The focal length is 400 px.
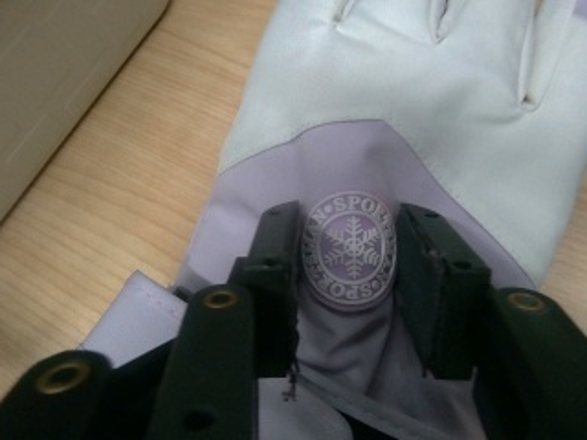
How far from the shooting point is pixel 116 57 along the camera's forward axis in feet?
0.713

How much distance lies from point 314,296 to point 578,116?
0.117m

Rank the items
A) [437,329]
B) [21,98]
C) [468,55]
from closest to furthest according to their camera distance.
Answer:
[437,329]
[468,55]
[21,98]

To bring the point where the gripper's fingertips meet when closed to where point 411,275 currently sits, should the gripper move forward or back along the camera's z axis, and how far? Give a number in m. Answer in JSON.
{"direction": "back", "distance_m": 0.022}

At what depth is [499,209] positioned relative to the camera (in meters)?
0.122

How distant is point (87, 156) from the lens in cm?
20.9

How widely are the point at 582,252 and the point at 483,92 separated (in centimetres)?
7.1

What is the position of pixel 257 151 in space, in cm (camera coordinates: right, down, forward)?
(-1.3, -2.6, 15.1)

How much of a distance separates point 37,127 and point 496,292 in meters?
0.211

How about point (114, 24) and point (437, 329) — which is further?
point (114, 24)

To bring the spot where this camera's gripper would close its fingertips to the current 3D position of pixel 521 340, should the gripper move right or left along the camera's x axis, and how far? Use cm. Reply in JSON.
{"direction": "right", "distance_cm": 2.0}

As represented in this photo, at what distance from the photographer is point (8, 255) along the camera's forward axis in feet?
0.643

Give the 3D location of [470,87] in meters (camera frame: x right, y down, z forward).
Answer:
(0.065, -0.048, 0.142)

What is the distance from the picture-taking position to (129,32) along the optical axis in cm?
21.8

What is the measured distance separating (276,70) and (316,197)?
7.2 centimetres

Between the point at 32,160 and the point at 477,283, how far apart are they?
0.212 m

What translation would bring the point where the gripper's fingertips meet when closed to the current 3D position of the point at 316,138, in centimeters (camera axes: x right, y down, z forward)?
(-0.5, -3.7, 2.8)

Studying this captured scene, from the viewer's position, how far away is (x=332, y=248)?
0.102 metres

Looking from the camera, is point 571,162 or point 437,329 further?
point 571,162

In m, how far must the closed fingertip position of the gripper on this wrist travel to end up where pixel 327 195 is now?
0.017

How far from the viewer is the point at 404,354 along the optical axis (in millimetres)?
99

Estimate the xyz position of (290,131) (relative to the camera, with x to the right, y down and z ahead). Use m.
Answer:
(-0.001, -0.033, 0.149)

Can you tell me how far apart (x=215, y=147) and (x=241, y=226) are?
6.7cm

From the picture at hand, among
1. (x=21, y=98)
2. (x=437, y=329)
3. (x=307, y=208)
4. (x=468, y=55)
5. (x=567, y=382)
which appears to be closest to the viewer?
(x=567, y=382)

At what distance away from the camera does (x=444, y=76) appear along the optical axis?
0.467ft

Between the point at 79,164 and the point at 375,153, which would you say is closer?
the point at 375,153

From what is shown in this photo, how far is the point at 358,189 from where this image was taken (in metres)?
0.115
